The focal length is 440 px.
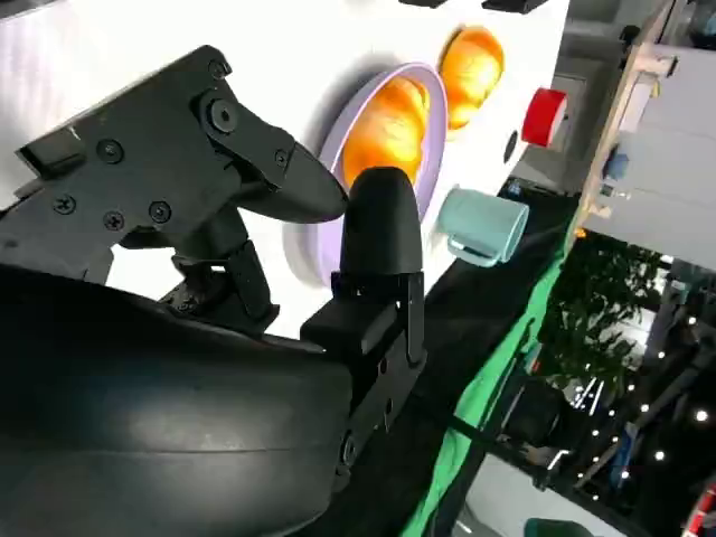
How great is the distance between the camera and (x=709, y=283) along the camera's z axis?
13.192ft

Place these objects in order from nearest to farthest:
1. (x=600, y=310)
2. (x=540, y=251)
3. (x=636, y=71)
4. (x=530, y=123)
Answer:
(x=530, y=123) → (x=540, y=251) → (x=636, y=71) → (x=600, y=310)

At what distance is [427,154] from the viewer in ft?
1.410

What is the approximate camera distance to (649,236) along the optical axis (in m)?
2.390

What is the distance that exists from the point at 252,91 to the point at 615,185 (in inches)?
98.32

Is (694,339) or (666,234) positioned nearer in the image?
(666,234)

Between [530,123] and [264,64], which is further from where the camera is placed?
[530,123]

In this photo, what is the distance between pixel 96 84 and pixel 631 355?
16.619 feet

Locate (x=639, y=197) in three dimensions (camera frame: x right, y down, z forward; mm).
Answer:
(1460, -392, 2258)

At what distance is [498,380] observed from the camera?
109.4cm

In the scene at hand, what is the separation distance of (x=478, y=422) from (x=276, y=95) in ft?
3.181

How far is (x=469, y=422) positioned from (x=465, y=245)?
549mm

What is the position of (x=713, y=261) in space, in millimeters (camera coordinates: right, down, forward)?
(1892, -61, 2314)

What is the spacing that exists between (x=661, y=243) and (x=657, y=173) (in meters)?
0.462

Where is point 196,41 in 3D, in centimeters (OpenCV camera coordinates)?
(-7.4, -10.5, 19.8)

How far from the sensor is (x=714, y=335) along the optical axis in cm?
422.2

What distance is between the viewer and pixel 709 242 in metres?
2.244

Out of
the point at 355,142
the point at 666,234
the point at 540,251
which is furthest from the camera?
the point at 666,234

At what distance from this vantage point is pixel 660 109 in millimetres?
1928

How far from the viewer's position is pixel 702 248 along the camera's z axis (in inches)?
90.16

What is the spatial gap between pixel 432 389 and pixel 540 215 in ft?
1.922

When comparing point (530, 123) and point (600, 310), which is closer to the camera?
point (530, 123)

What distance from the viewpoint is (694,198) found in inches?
83.56
